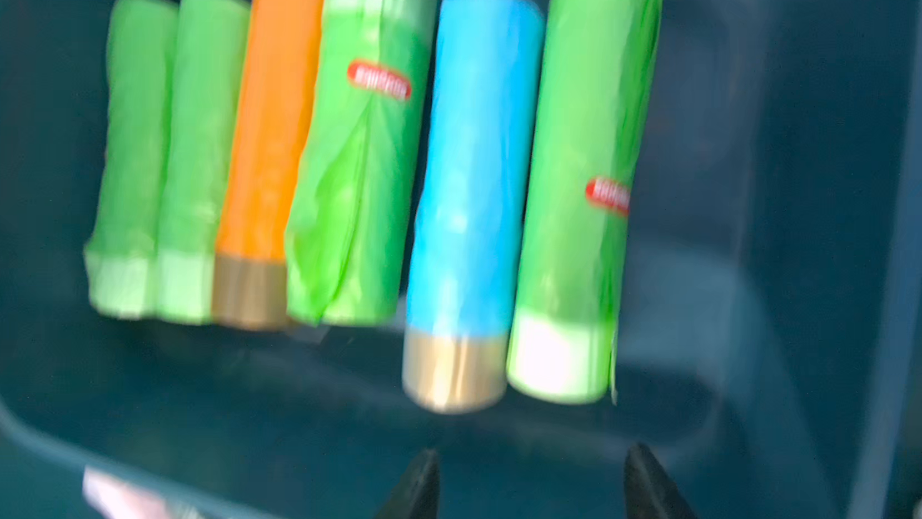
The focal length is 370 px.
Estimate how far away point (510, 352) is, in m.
0.146
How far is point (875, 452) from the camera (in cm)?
9.4
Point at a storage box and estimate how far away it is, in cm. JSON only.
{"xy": [900, 226], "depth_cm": 9.2}
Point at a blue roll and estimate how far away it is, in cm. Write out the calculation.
Position in the image: (473, 179)
Opposite edges: (422, 192), (525, 203)
Size in pixels = √((525 − 422)² + (203 − 192)²) = 104 px
Actual size ≈ 4.0 cm
Distance = focal length × actual size ÷ size in pixels = 370 × 4.0 ÷ 104 = 14.2 cm
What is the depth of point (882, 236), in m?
0.098
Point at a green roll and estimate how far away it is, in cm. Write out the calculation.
Position in the image: (577, 191)
Opposite edges: (530, 178), (630, 190)
Size in pixels = √((630 − 530)² + (190 − 178)²) = 101 px
Actual size ≈ 3.7 cm
Distance = focal length × actual size ÷ size in pixels = 370 × 3.7 ÷ 101 = 13.6 cm
